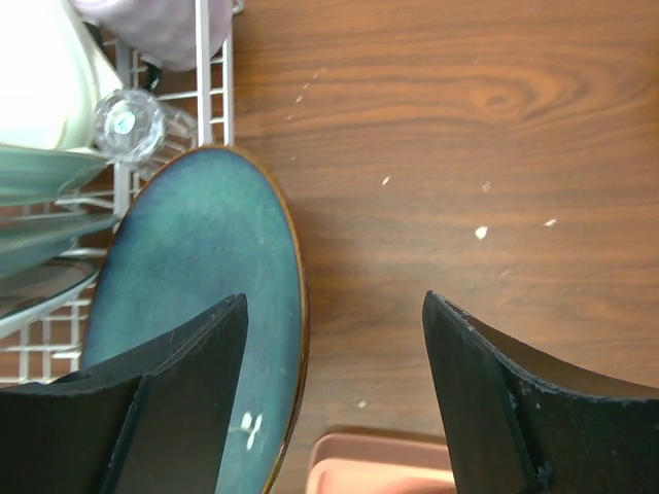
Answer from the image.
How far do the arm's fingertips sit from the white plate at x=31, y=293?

About 20.9 cm from the white plate at x=31, y=293.

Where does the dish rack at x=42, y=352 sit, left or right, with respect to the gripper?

Should be left.

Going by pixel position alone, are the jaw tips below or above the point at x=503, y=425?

The jaw tips appear above the point at x=503, y=425 in the image.

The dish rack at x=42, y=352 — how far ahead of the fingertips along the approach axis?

Something like 8.2 cm.

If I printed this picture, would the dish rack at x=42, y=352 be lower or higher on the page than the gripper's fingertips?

In the picture, the dish rack at x=42, y=352 appears lower than the gripper's fingertips.

